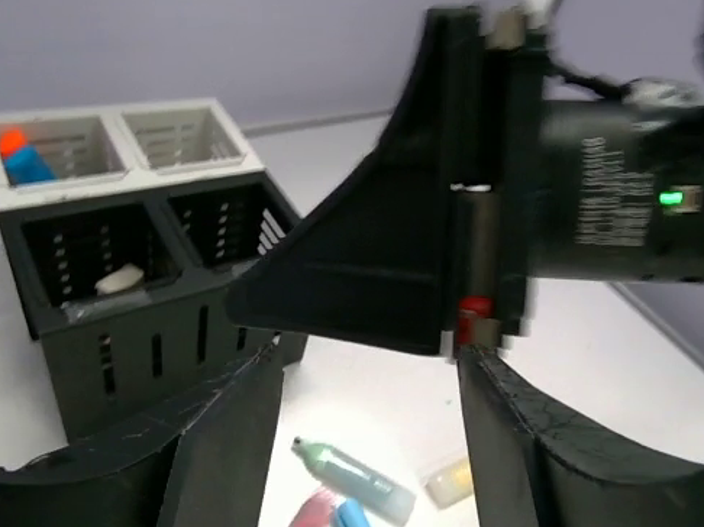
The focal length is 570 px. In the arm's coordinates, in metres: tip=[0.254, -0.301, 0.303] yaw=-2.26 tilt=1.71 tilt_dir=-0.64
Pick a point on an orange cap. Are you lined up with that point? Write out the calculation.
Orange cap: at (12, 139)
Spot straight below the gripper: below the picture
Offset right in the picture ≈ -0.239 m
Offset up in the picture ≈ 0.274 m
Picture right, in the arm's axes = (cos(yaw), sin(yaw)) = (cos(-2.26), sin(-2.26)) = (-0.636, -0.772)
Picture up, in the arm's axes = (-sin(yaw), cos(yaw)) = (0.772, -0.636)
Move = offset right * picture right + offset up * picture up = -0.239 * (-0.636, -0.772) + 0.274 * (0.772, -0.636) = (0.364, 0.010) m
Goal = tip + move = (0.254, -0.301) + (0.364, 0.010) = (0.618, -0.291) m
Length of the move = sqrt(0.364^2 + 0.010^2) = 0.364 m
Lined up (within 0.02 m)? 0.364 >= 0.02, so no
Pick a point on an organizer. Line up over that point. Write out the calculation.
Organizer: at (181, 204)
Spot straight below the gripper: below the picture
Offset right in the picture ≈ -0.111 m
Offset up in the picture ≈ 0.248 m
Picture right, in the arm's axes = (cos(yaw), sin(yaw)) = (cos(-2.26), sin(-2.26)) = (-0.636, -0.772)
Picture up, in the arm's axes = (-sin(yaw), cos(yaw)) = (0.772, -0.636)
Move = offset right * picture right + offset up * picture up = -0.111 * (-0.636, -0.772) + 0.248 * (0.772, -0.636) = (0.262, -0.072) m
Goal = tip + move = (0.254, -0.301) + (0.262, -0.072) = (0.516, -0.373) m
Length of the move = sqrt(0.262^2 + (-0.072)^2) = 0.272 m
Lined up before moving (within 0.02 m)? 0.272 >= 0.02, so no
